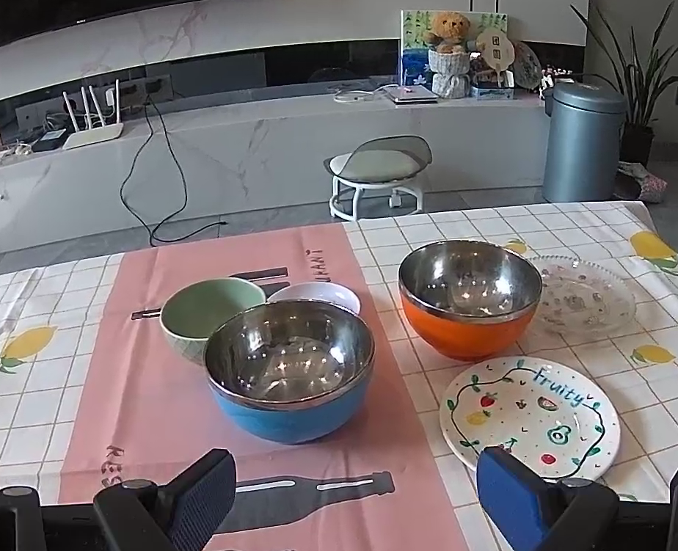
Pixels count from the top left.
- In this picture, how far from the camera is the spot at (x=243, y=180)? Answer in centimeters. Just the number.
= 168.2
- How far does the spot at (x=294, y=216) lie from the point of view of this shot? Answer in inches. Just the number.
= 66.1
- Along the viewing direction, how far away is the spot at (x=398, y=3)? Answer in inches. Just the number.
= 66.6
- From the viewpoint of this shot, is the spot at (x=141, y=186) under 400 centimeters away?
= Yes
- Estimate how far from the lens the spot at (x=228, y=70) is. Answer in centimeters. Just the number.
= 175.0
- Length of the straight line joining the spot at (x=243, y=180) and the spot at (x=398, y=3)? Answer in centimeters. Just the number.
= 80.4
